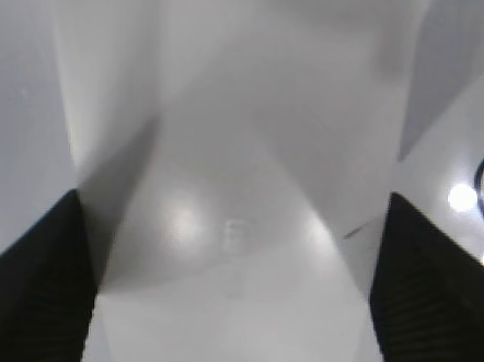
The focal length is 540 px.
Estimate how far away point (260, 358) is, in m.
0.13
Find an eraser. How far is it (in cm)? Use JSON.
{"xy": [234, 84], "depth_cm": 9.4}
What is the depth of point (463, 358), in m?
0.07
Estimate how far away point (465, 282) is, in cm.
8.0
